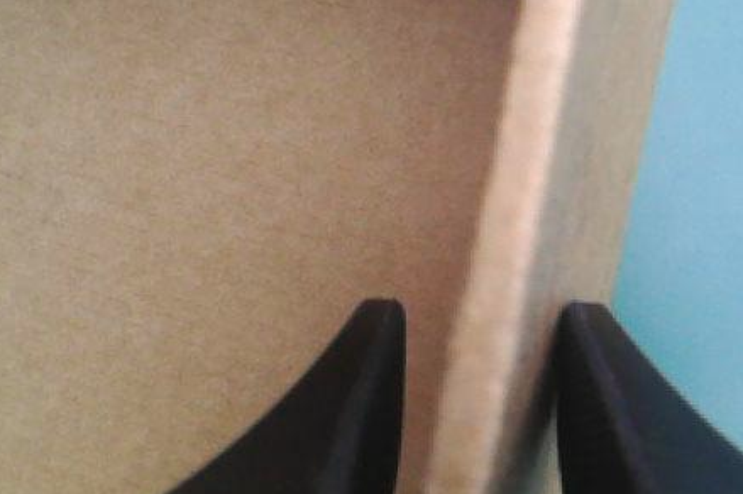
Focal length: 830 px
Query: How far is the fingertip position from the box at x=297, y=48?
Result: 79 mm.
